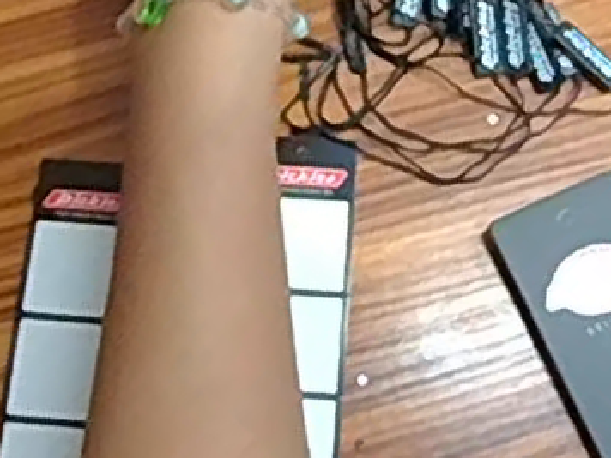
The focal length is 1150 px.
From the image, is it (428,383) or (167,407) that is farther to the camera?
(428,383)

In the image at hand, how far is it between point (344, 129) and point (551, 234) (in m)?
0.079

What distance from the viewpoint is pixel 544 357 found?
1.235 feet

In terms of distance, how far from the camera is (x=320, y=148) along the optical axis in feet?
1.293

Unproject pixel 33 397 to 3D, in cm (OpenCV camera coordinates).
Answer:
(-8.7, 5.3, 37.5)

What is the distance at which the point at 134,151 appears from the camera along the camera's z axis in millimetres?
319

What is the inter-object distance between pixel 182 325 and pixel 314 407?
0.100 meters

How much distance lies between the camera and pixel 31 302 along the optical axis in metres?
0.383

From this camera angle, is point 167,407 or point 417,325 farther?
point 417,325

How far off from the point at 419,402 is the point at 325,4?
0.470ft

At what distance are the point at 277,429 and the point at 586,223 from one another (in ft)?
0.445

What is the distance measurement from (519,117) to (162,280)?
155 millimetres

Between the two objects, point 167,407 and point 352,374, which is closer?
point 167,407

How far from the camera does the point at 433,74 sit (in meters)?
0.400

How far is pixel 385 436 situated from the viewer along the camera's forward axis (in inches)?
14.74

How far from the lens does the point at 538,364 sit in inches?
14.86

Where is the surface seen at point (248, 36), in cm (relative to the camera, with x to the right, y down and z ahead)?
(-1.5, -5.2, 31.0)

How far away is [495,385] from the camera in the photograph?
1.237 feet

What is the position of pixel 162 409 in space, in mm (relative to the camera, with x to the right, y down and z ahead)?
(-35, 44, 288)

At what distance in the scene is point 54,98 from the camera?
0.401 m

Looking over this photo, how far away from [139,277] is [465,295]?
0.405ft
